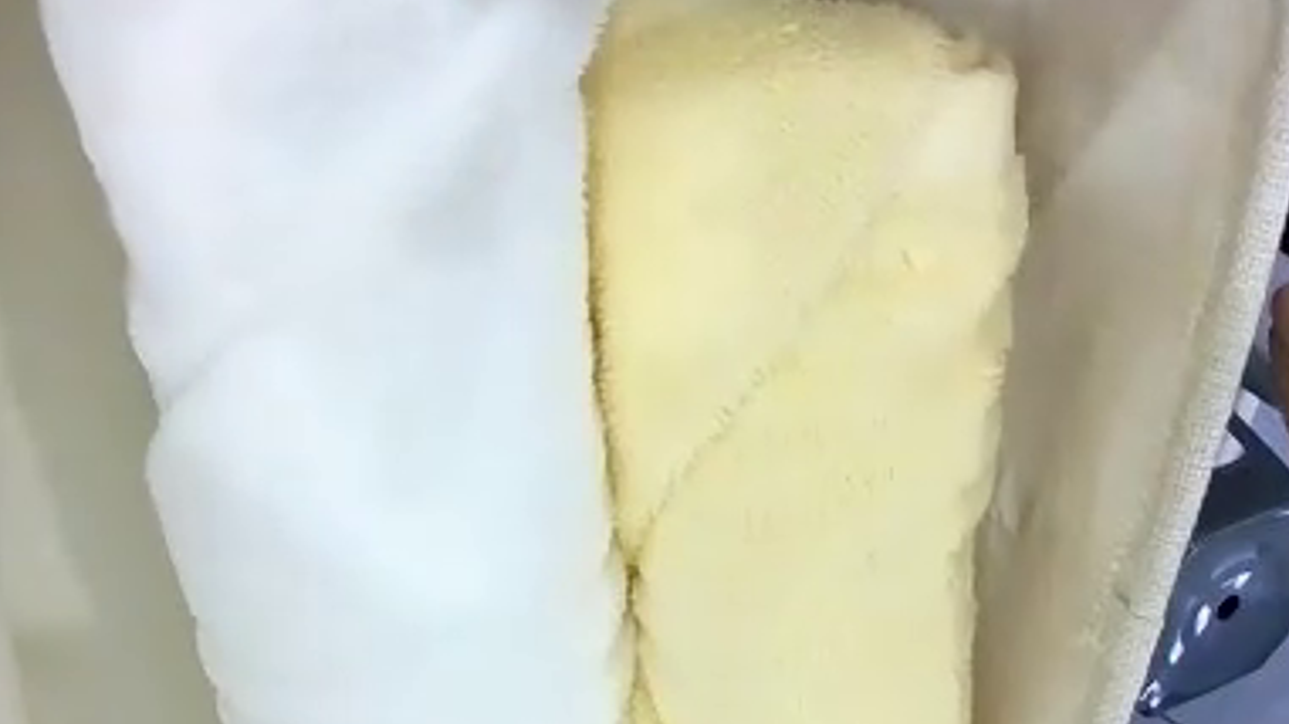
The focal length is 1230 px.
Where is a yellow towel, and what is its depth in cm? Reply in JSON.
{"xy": [806, 167], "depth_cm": 18.0}
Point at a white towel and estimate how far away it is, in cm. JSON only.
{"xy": [326, 18], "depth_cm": 13.2}
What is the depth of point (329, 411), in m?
0.163
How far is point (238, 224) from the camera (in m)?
0.146
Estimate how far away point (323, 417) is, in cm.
16.3
